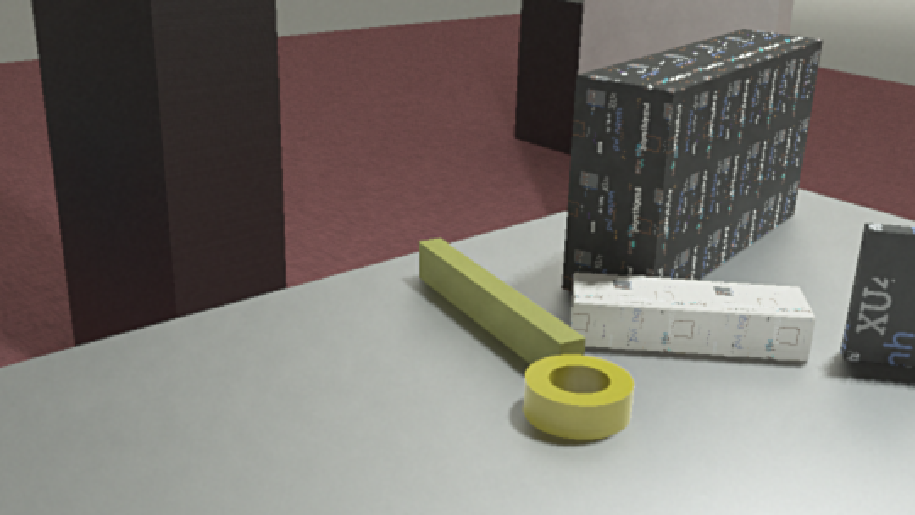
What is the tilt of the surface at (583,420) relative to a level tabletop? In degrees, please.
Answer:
90
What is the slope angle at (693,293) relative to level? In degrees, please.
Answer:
0
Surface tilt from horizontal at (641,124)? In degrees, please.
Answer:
90
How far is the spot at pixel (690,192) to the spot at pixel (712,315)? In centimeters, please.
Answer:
10.0
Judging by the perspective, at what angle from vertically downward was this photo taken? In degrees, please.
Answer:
69
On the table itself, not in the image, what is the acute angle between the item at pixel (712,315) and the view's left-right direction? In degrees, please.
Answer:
6
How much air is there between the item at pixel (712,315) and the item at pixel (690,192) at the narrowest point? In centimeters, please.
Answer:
0.7
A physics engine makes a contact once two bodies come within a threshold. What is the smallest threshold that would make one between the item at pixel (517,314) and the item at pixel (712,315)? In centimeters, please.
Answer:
1.7
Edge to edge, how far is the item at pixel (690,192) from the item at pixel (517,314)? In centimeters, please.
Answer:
6.0
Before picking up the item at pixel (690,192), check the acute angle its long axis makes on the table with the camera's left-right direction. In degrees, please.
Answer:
54
